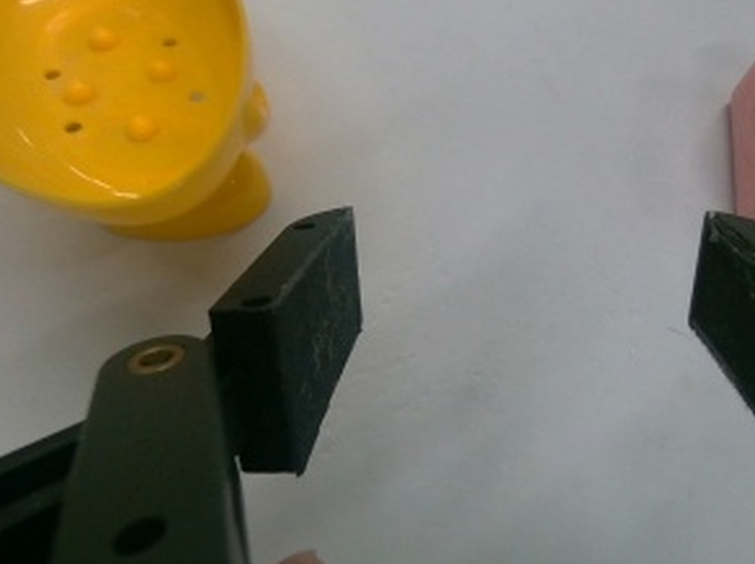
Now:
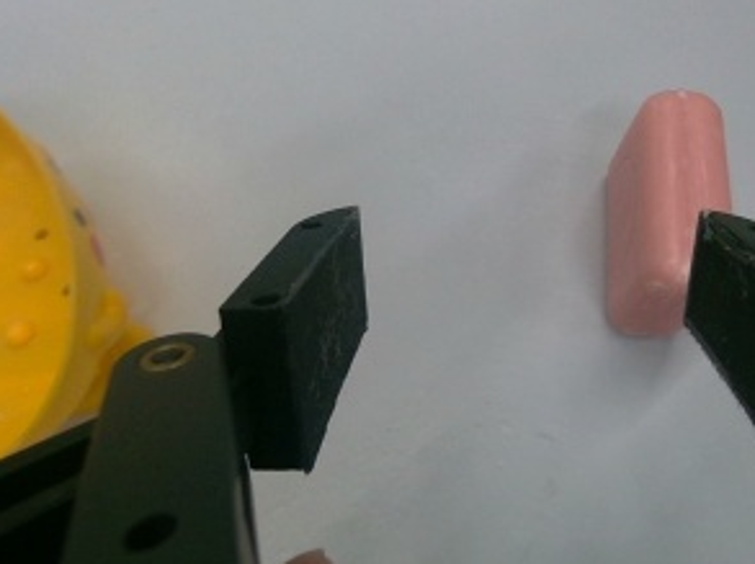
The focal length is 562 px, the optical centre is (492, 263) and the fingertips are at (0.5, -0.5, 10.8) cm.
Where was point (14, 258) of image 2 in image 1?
[141, 58]
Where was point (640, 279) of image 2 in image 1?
out of view
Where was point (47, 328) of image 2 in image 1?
[172, 128]
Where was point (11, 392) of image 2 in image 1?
[128, 184]
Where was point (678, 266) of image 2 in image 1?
out of view
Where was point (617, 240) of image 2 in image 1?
[753, 148]
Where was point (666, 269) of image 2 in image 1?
out of view
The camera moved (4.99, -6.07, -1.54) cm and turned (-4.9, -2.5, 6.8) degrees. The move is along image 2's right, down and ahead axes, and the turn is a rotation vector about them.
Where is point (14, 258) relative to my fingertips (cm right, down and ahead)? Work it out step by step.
Same point in image 1: (141, 58)
Lens distortion: small
Corrected for the turn = (141, 58) rotated by (4.9, 2.5, -6.8) degrees = (139, 51)
Disparity in y = 51 - 258 = -207 px
Pixels from centre = 51 - 263 = -212 px
Depth = (focal length * move down - pixels from centre * move ahead) / disparity = (562 * (-6.07) - (-212) * (-1.54)) / (-207) = (-3411.34 - 326.48) / (-207) = -3737.82 / (-207) = 18.1 cm
Right of the camera: about -15.6 cm
Down from the camera: about -0.1 cm
From the fingertips = (right, down, depth) - fingertips = (-15.6, -0.1, 18.1) - (0.5, -0.5, 10.8) = (-16.1, 0.4, 7.3) cm
Between the fingers? no
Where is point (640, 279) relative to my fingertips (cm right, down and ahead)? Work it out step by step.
Same point in image 1: out of view, so can't triangulate
Depth by eye: about 17.3 cm
Right of the camera = (x - centre x) * depth / focal length = (640 - 492) * 17.3 / 562 = 4.6 cm
Down from the camera = (y - centre y) * depth / focal length = (279 - 263) * 17.3 / 562 = 0.5 cm
From the fingertips = (right, down, depth) - fingertips = (4.6, 0.5, 17.3) - (0.5, -0.5, 10.8) = (4.1, 1.0, 6.5) cm
Between the fingers? no
